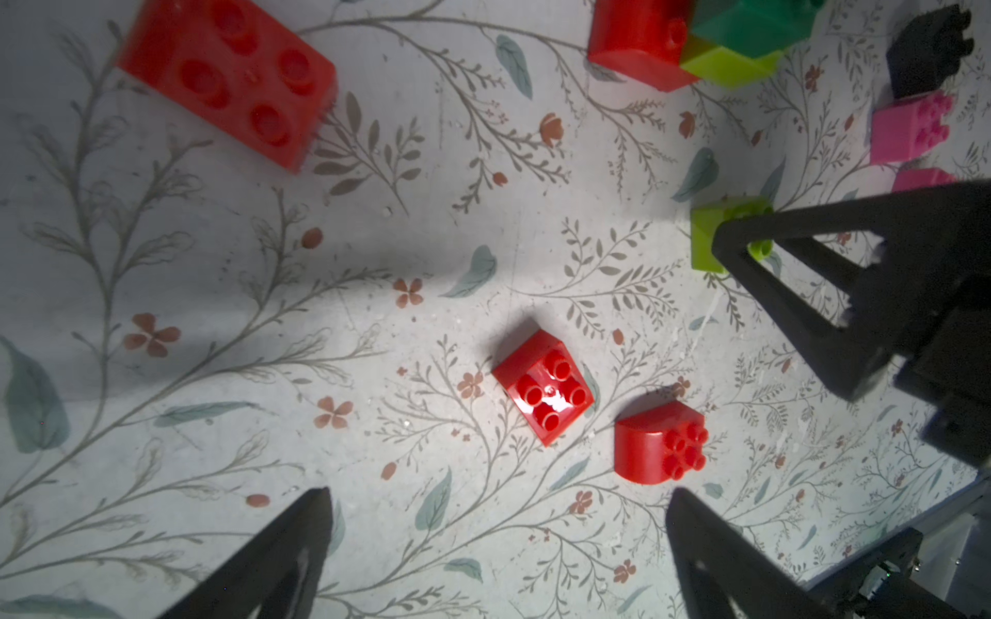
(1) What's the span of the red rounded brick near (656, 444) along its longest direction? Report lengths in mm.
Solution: about 54 millimeters
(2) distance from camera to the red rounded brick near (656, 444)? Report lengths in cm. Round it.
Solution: about 19 centimeters
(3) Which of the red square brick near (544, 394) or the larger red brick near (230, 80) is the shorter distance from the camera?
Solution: the larger red brick
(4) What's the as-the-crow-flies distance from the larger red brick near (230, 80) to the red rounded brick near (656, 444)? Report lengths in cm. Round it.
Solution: about 22 centimeters
